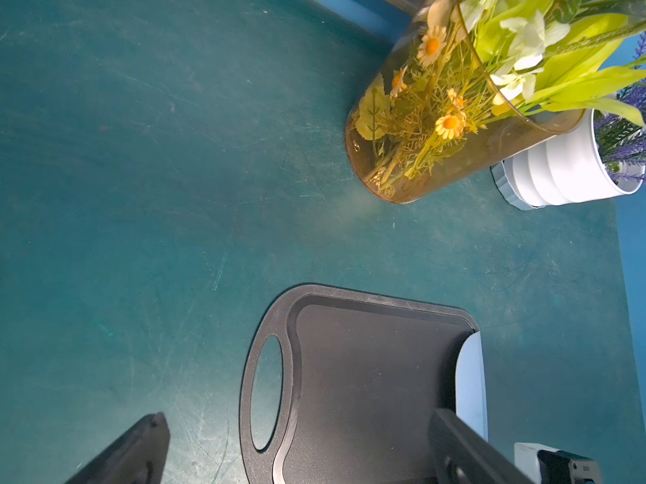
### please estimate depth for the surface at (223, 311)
approx. 24cm

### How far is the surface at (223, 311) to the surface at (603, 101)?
approx. 34cm

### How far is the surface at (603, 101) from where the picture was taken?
approx. 23cm

